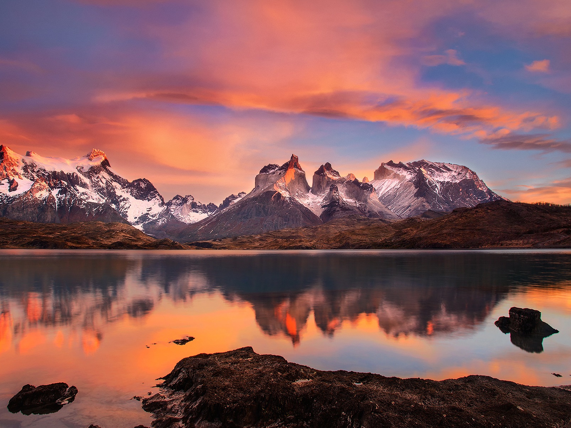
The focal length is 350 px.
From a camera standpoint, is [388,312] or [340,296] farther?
[340,296]

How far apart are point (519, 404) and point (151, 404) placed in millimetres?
15500

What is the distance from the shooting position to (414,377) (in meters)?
19.7

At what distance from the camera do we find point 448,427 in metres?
12.6

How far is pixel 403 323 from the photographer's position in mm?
33803

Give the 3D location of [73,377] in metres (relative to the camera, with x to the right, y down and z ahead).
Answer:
(-11.85, 9.19, 19.08)

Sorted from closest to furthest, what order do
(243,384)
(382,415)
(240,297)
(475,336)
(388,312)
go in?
(382,415) → (243,384) → (475,336) → (388,312) → (240,297)

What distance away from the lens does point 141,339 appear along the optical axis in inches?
1079

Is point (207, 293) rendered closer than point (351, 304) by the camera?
No

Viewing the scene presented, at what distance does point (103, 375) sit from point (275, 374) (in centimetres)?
1028

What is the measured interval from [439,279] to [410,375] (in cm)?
6245

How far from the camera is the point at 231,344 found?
26.2 meters

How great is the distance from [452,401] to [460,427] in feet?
7.74

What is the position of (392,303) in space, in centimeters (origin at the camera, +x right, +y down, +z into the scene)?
(1349, 1149, 4561)

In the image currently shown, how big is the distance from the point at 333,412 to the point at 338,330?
17.7m

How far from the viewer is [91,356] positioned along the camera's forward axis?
22902 millimetres

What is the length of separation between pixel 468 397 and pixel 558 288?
196ft

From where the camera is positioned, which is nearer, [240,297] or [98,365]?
[98,365]

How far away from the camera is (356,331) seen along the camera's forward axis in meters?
30.5

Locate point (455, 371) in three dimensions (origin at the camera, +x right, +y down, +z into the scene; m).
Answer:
(9.84, 9.22, 21.10)

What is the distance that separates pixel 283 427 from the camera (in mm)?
13039

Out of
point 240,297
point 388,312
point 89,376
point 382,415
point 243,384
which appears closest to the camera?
point 382,415

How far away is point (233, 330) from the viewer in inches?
1219
